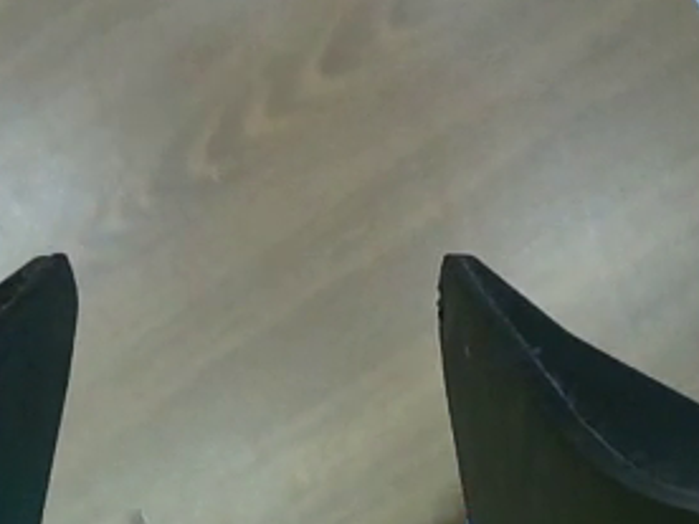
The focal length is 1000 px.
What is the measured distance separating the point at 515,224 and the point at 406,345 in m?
0.05

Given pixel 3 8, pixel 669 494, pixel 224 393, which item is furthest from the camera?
pixel 224 393

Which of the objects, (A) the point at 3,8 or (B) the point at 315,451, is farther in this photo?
(B) the point at 315,451

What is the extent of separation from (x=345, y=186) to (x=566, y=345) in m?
0.21

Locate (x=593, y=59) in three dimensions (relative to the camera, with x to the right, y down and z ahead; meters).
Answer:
(0.075, -0.063, 0.307)

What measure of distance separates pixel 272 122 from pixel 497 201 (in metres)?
0.07

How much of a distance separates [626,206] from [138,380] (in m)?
0.17

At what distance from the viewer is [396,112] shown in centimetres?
31.0

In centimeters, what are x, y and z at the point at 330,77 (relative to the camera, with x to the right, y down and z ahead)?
(-0.6, -5.8, 30.7)

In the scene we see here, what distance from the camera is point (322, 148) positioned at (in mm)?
313

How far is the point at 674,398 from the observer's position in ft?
0.31

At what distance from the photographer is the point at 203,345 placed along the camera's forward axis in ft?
1.08

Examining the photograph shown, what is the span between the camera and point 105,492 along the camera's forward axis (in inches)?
13.46

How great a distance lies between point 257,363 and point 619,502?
266 millimetres

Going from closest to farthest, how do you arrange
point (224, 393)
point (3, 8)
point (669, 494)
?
point (669, 494)
point (3, 8)
point (224, 393)

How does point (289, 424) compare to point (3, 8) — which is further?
point (289, 424)

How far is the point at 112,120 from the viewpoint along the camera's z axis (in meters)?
0.31

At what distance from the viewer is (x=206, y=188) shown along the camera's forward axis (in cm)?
31.5

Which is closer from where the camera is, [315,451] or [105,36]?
[105,36]

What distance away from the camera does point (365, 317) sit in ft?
1.07

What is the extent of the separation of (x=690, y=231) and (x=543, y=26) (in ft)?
0.27

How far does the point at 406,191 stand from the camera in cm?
31.7

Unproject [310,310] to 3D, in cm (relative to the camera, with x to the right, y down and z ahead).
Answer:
(-1.3, 1.5, 32.7)
